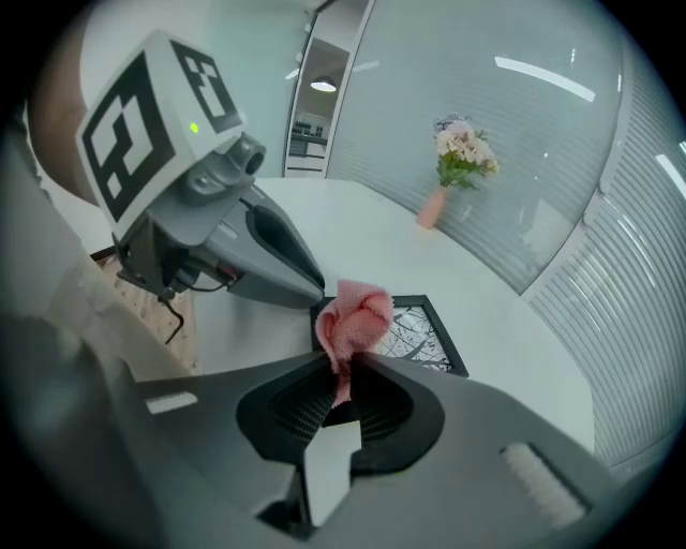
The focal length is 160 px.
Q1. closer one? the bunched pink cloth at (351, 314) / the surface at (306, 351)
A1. the bunched pink cloth at (351, 314)

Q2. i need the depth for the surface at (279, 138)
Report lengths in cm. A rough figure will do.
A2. 124 centimetres

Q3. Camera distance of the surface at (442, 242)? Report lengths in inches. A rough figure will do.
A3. 15 inches

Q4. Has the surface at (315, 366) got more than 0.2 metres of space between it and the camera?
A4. no

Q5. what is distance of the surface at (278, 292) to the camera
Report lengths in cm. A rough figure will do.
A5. 11 centimetres

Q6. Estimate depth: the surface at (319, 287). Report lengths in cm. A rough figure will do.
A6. 14 centimetres

